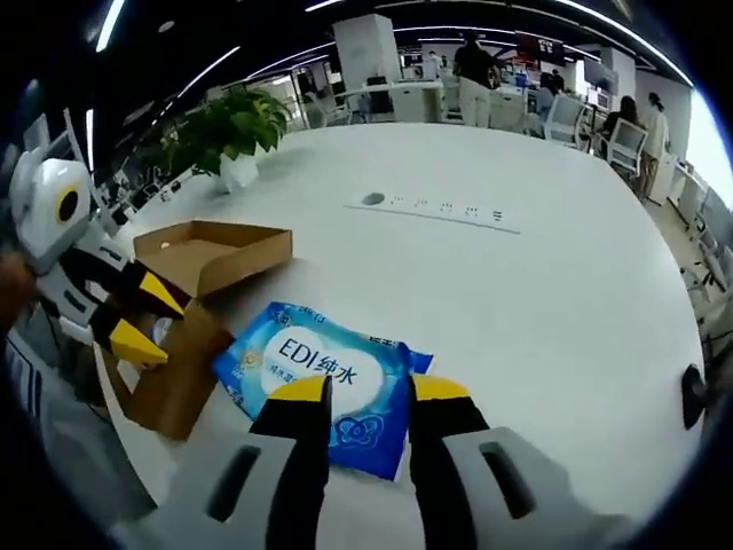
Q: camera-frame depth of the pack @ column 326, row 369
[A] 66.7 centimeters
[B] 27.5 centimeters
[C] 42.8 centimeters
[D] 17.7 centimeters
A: [D] 17.7 centimeters
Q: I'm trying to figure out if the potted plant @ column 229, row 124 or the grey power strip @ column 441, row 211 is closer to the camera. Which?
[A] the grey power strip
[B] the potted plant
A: [A] the grey power strip
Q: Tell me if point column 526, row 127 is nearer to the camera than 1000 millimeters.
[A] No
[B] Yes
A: [A] No
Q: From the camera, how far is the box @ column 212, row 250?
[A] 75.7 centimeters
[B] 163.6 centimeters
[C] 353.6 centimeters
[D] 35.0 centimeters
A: [D] 35.0 centimeters
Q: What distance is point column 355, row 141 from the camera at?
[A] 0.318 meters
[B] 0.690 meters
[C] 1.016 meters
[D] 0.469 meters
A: [B] 0.690 meters
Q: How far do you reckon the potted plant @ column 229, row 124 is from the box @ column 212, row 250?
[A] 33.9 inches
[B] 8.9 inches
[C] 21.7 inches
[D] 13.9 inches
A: [D] 13.9 inches
